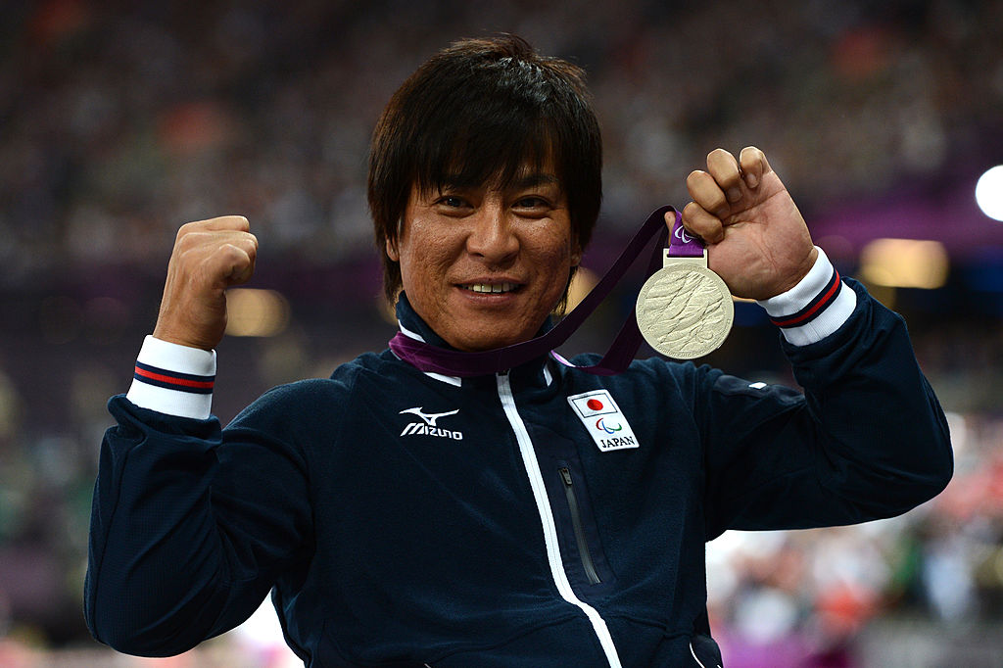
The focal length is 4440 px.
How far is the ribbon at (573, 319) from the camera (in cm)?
390.0
